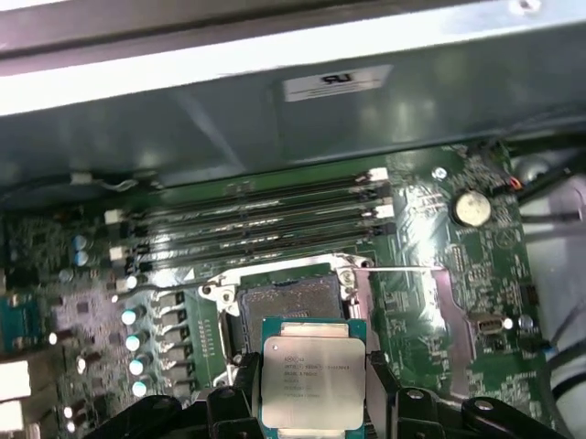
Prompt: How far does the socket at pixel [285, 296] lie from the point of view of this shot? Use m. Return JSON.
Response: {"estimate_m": 0.210}

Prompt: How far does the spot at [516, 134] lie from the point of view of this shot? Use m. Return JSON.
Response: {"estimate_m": 0.226}

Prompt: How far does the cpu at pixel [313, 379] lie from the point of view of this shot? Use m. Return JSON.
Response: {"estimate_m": 0.150}

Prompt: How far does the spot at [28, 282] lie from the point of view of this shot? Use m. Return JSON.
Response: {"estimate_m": 0.207}

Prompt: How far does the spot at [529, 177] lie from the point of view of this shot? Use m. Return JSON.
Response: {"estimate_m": 0.229}

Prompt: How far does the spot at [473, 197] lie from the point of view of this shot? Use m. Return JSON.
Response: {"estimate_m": 0.209}

